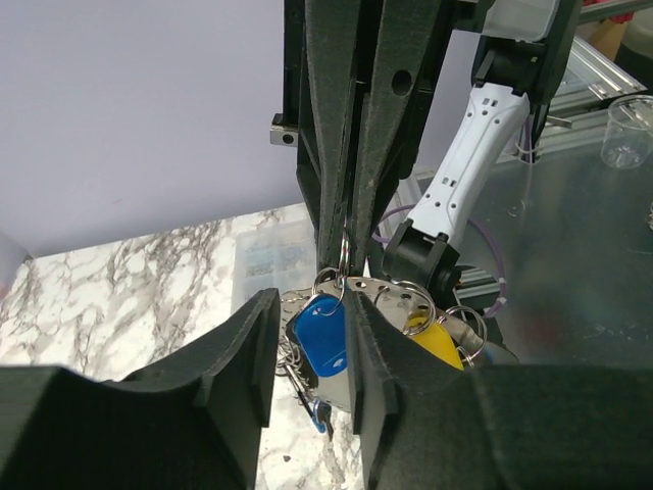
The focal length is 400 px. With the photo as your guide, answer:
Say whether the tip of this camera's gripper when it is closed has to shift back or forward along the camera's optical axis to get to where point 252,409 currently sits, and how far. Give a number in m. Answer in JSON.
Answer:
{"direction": "back", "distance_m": 0.052}

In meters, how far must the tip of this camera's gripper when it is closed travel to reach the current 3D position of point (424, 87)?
0.11

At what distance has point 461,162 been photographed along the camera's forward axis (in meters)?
0.47

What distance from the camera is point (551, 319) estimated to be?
20.94 inches

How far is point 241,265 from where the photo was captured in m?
0.67

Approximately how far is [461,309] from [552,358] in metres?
0.12

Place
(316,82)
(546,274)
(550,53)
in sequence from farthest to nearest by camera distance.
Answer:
1. (546,274)
2. (550,53)
3. (316,82)

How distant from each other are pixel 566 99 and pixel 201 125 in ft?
2.41

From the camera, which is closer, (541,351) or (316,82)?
(316,82)

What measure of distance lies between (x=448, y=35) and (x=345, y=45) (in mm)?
53

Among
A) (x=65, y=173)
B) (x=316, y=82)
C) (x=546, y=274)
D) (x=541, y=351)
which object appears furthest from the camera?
(x=65, y=173)

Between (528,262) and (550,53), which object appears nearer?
(550,53)

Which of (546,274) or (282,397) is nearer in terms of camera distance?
(282,397)

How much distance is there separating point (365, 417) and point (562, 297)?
562 millimetres

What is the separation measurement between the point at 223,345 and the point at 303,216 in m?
0.67

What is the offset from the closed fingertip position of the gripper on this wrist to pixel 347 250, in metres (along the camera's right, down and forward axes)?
(0.014, -0.019, 0.009)

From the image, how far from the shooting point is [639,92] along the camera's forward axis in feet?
2.60

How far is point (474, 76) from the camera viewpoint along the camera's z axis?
1.548 ft

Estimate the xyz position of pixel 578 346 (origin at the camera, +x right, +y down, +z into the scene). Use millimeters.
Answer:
(315, 123, 502)

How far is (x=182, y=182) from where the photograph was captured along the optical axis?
0.75 meters

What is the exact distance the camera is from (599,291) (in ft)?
1.78

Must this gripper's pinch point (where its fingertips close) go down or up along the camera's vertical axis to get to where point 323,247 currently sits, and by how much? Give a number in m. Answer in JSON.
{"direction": "up", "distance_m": 0.020}

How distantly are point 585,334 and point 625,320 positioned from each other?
0.06m

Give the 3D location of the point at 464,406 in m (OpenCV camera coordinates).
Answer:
(0.011, 0.013, 0.034)

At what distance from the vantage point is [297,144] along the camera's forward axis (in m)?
0.22

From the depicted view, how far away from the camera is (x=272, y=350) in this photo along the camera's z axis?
128mm

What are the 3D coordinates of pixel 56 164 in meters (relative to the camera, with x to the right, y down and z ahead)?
(-0.486, -0.151, 0.703)
